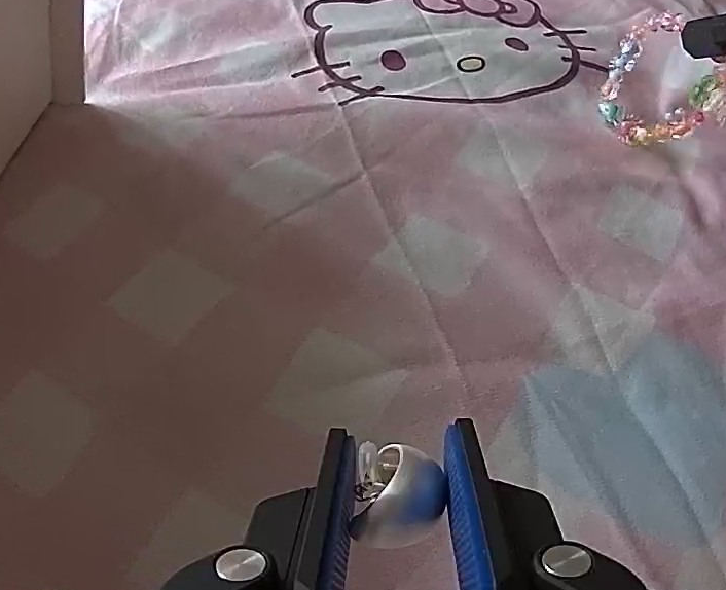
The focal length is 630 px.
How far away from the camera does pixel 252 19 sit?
1.130ft

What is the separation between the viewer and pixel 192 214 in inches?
9.78

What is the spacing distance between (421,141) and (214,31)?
149mm

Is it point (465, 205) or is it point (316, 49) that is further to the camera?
point (316, 49)

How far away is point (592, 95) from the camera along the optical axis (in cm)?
31.0

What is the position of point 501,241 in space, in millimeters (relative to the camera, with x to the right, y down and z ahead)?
(56, -22, 251)

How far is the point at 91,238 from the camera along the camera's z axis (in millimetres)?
237

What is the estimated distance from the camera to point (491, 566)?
7.9 centimetres

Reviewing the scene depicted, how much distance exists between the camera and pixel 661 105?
1.024ft

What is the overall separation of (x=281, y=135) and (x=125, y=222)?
0.08m

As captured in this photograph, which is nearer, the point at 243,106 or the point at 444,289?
the point at 444,289

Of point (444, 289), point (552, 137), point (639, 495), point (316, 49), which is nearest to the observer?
point (639, 495)

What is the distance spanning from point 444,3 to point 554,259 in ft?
0.66

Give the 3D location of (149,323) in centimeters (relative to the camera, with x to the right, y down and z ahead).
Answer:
(-7.5, 1.0, 21.3)

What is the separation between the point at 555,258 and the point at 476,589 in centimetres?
18.8

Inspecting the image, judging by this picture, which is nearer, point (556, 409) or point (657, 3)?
point (556, 409)

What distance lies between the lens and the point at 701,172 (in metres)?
0.28

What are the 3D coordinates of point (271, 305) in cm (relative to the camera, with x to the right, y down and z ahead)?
(-3.2, 0.4, 22.2)

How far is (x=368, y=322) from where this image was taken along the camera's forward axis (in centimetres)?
22.1

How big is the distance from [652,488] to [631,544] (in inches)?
0.86

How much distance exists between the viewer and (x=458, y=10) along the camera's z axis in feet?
1.16

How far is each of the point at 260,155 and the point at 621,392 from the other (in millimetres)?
179

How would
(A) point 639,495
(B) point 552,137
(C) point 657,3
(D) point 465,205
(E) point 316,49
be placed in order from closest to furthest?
(A) point 639,495, (D) point 465,205, (B) point 552,137, (E) point 316,49, (C) point 657,3
